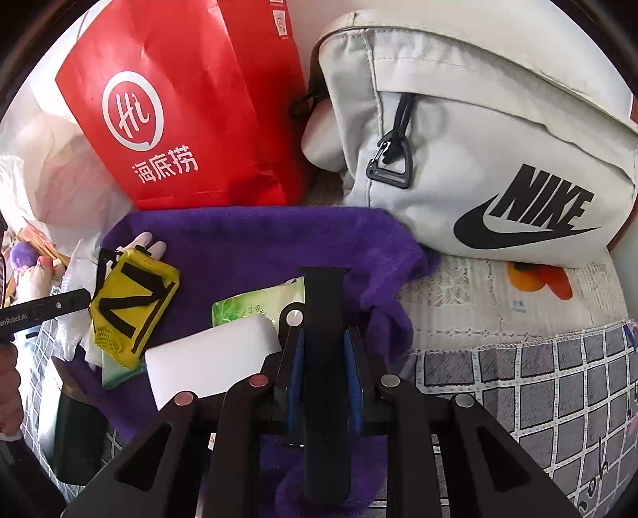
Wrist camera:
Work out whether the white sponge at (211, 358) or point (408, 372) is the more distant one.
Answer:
point (408, 372)
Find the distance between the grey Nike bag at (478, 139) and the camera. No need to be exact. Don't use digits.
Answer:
eleven centimetres
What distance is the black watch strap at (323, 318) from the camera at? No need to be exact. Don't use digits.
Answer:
twelve centimetres
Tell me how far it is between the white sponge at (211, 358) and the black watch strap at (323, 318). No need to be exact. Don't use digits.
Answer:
six centimetres
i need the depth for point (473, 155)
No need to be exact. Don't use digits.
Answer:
eleven centimetres
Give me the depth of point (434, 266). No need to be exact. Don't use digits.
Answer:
eighteen centimetres
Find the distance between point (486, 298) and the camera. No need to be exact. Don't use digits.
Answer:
sixteen centimetres
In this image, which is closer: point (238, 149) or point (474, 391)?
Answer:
point (474, 391)
